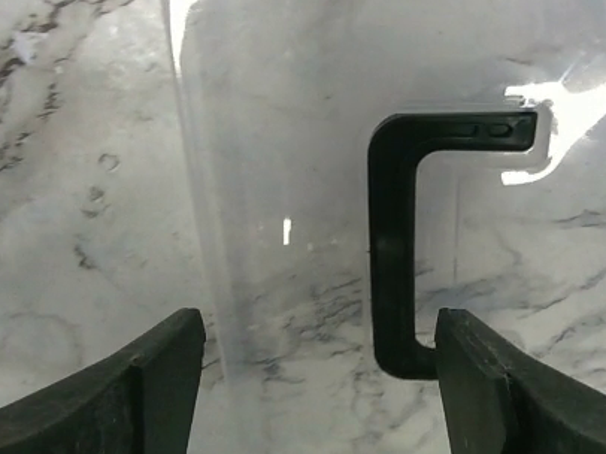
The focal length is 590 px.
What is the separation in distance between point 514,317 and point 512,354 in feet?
0.27

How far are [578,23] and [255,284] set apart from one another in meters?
0.12

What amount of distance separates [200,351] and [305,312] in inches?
2.03

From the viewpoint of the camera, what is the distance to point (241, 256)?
0.19 metres

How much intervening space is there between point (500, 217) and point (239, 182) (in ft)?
0.25

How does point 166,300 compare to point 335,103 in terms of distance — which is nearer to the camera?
point 335,103

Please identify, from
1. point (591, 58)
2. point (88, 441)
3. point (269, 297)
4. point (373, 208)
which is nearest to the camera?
point (88, 441)

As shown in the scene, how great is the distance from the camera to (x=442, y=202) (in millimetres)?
170

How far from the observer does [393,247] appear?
6.88 inches

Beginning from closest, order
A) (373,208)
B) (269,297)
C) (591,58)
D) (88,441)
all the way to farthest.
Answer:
(88,441)
(591,58)
(373,208)
(269,297)

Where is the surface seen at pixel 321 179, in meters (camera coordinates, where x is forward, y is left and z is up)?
(0.172, -0.006, 0.014)

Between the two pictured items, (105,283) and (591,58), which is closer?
(591,58)

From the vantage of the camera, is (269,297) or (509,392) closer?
(509,392)

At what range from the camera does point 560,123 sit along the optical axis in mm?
155

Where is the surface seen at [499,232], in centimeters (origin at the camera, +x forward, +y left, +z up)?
(17.1, -5.8, -0.2)

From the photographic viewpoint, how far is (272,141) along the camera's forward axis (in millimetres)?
169

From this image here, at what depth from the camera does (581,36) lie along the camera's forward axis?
146 mm

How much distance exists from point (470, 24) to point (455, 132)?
2.8 centimetres

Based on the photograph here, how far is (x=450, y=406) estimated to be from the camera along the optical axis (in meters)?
0.13

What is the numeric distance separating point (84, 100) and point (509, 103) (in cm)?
11.8

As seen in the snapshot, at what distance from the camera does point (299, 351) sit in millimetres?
199

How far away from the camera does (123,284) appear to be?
0.646ft

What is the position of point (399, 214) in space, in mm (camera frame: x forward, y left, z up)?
(170, -28, 4)
